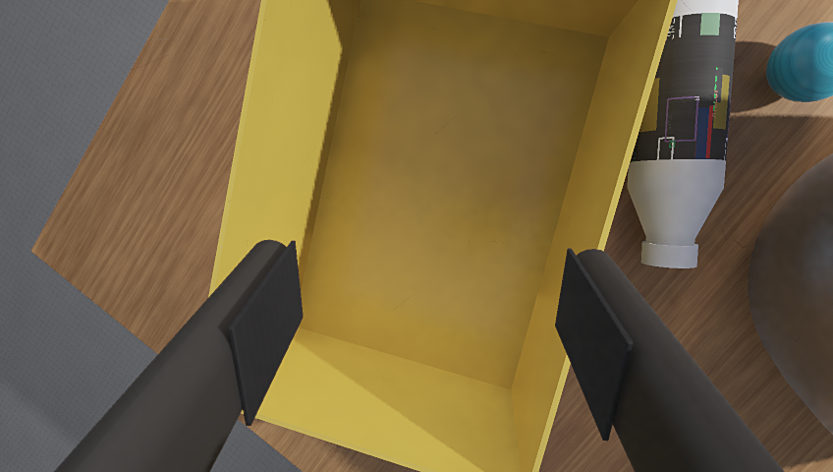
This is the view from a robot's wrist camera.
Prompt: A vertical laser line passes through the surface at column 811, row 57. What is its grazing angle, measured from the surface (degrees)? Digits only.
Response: 55

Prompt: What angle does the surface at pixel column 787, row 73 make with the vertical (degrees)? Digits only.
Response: 24

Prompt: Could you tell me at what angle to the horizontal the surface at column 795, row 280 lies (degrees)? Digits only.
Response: 81

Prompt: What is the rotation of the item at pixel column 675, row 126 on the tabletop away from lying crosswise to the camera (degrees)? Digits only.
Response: 89

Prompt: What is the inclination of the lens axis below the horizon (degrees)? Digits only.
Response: 80

